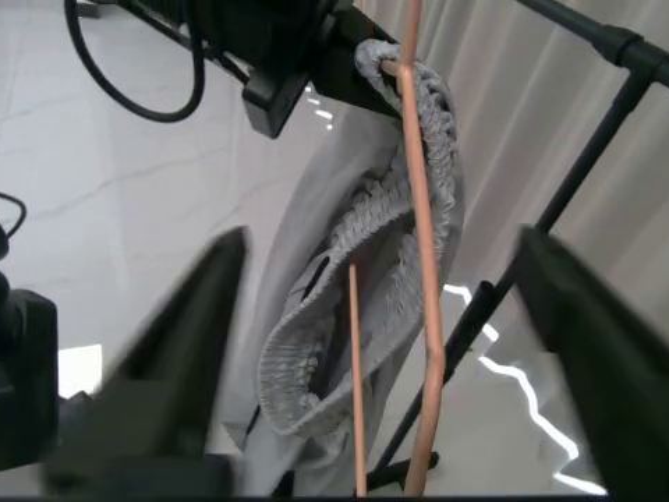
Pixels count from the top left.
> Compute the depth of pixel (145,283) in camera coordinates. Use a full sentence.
Along the camera's viewing axis, pixel (145,283) is 5.0 feet out.
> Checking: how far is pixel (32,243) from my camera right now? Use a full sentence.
Along the camera's viewing axis, pixel (32,243) is 4.9 feet out.
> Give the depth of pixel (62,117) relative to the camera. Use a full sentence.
The range from the camera to pixel (62,117) is 6.8 feet.
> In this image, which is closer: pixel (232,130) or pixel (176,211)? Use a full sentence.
Looking at pixel (232,130) and pixel (176,211), what sits nearer the lens is pixel (176,211).
